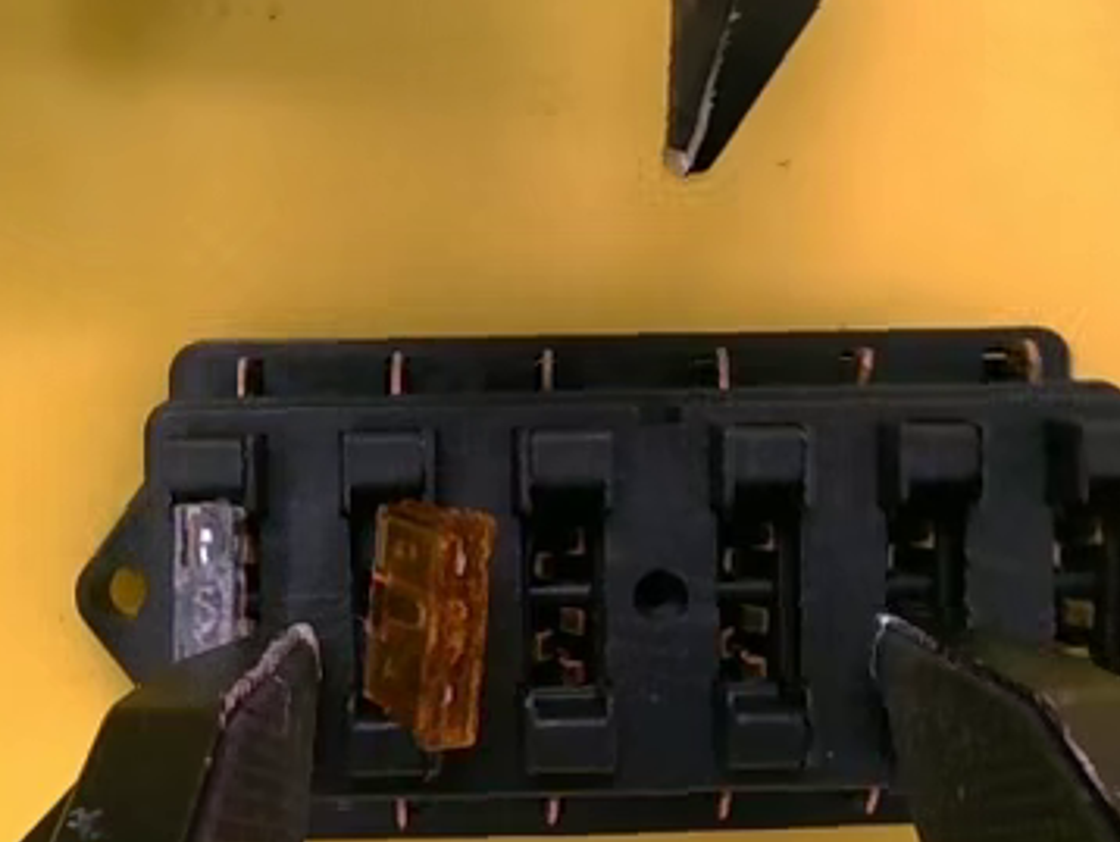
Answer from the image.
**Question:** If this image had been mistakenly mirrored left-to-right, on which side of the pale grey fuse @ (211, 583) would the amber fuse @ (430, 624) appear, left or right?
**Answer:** left

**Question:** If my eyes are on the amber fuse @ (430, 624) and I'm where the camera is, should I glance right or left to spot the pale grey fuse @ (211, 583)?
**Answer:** left

